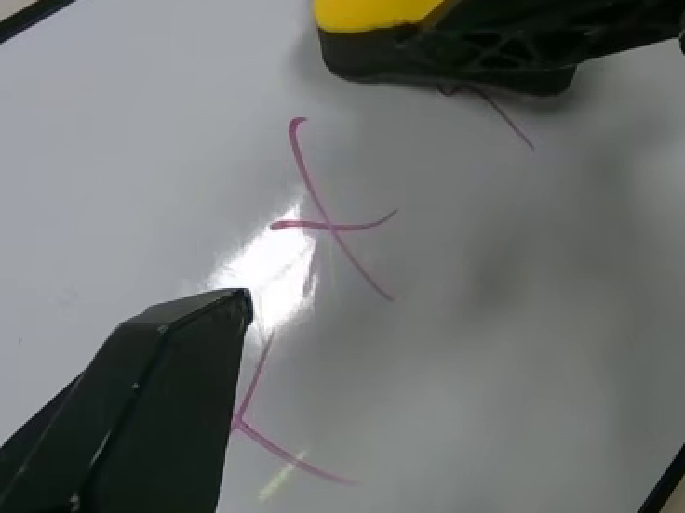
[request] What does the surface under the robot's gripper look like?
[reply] It is a smooth, shiny whiteboard-like surface with a bright reflection on it.
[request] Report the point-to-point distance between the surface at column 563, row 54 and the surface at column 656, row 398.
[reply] 3.8 inches
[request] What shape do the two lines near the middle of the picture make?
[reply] They cross each other to form a slanted X.
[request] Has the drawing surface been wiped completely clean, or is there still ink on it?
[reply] Still has ink on it
